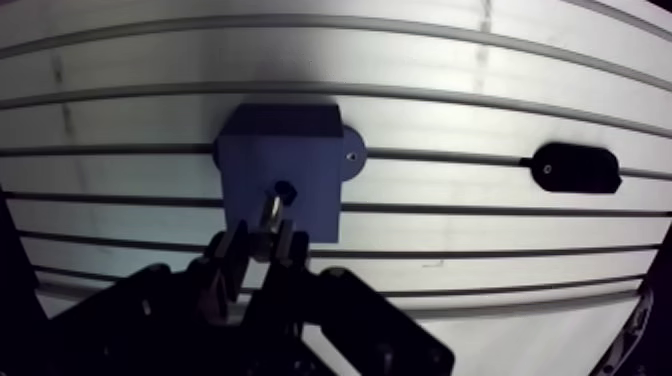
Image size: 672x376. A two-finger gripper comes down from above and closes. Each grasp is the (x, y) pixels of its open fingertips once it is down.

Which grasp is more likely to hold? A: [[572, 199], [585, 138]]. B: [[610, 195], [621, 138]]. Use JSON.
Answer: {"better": "A", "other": "slips"}

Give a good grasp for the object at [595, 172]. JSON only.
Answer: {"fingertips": [[572, 196], [584, 142]]}

